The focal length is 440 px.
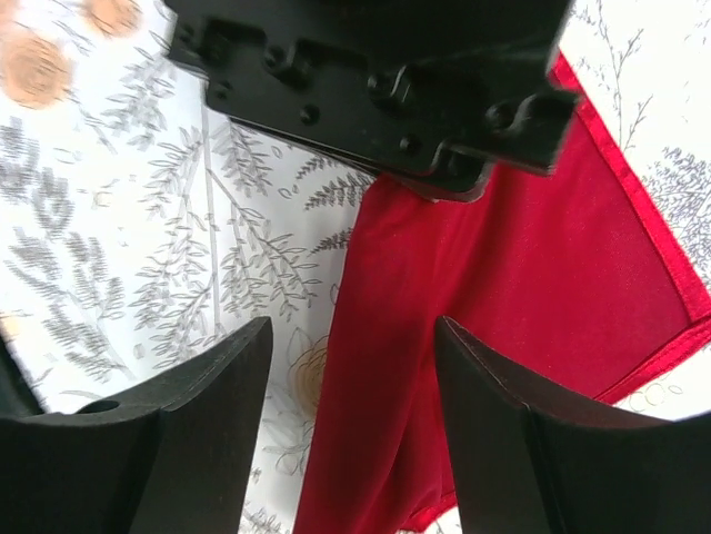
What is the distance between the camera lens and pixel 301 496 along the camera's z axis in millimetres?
174

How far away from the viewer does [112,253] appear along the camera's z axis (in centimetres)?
17.7

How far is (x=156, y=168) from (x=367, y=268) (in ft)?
0.310

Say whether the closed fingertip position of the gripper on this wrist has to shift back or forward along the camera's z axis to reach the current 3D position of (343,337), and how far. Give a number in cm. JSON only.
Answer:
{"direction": "forward", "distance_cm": 2.0}

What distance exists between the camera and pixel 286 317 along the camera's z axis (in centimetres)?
18.0

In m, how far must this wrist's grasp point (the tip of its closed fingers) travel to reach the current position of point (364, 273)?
0.026

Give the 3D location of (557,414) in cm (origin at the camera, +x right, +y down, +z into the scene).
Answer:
(3.3, 2.3, 7.1)

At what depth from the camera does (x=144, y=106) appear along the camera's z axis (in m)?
0.174

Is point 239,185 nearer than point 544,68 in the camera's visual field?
No

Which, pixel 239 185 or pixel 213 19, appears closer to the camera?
pixel 213 19

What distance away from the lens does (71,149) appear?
6.86 inches

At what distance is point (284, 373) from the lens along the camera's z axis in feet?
0.593

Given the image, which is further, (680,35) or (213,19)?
(680,35)

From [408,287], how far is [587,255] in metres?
0.078

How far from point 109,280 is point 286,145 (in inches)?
3.58

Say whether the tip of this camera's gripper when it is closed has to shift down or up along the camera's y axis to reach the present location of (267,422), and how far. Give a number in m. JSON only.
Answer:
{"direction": "down", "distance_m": 0.043}

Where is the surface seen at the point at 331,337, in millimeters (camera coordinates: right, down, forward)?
(-10, 26, 171)

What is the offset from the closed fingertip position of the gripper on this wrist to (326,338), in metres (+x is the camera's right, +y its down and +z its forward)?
(-0.011, 0.008, 0.031)

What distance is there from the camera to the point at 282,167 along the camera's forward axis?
0.579 ft

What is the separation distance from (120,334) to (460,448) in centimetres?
14.2

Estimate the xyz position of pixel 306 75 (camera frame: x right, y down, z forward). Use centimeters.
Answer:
(-0.9, -3.6, 8.0)

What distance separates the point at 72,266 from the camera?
176 millimetres

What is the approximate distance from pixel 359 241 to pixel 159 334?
0.298ft

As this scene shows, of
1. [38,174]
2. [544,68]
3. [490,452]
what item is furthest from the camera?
[38,174]

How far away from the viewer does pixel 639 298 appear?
18.2cm

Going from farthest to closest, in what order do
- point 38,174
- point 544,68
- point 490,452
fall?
point 38,174, point 490,452, point 544,68

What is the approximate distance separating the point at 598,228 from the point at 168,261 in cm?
17.8
